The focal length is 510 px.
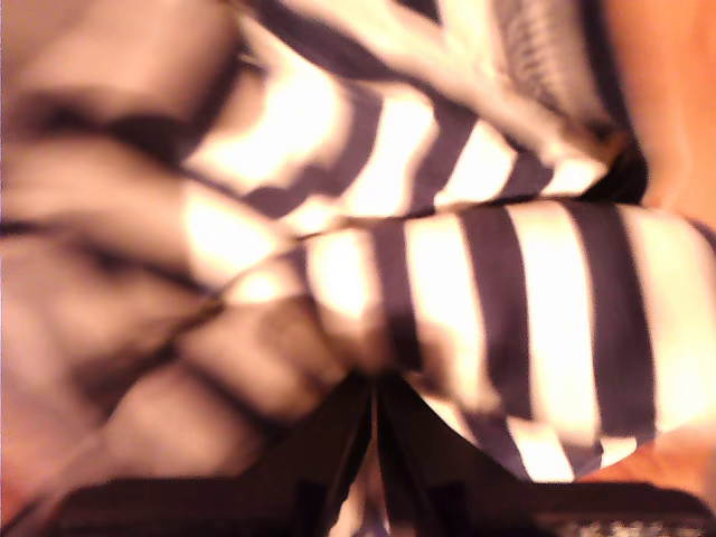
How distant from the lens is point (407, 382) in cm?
11.6

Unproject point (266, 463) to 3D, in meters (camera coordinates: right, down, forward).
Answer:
(-0.016, 0.032, 0.083)

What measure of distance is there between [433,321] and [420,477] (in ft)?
0.13

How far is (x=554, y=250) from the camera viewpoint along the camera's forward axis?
116mm

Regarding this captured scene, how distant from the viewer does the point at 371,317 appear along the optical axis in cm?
11.0

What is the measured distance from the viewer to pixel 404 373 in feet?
0.38

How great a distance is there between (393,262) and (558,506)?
6.5 cm

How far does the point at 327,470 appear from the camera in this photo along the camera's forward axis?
80mm

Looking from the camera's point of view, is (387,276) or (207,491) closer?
(207,491)

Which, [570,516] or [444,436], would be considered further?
[444,436]

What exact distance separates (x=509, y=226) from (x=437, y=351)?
0.110 ft

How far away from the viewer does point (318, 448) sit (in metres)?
0.09

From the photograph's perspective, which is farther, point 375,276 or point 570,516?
point 375,276

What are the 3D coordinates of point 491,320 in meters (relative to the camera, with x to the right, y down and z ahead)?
(0.029, 0.012, 0.116)

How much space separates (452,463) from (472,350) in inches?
1.50

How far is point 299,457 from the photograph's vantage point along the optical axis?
0.277ft

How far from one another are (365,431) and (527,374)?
0.134 ft

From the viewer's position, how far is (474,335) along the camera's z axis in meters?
0.12

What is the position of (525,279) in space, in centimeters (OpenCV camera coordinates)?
(3.6, 0.2, 11.6)

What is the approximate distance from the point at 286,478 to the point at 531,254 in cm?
7.2

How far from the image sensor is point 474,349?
117mm
